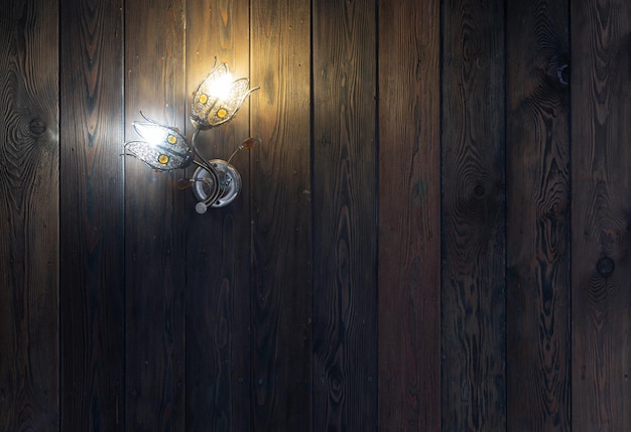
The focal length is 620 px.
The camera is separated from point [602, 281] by 1.37 m.
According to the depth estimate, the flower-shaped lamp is 1.32 m from the camera.
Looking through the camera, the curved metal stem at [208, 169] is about 1.34 m away.
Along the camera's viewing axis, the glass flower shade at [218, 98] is 1.32 m out.
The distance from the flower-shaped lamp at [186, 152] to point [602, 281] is 0.95 m.
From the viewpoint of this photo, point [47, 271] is 1.40 m away.
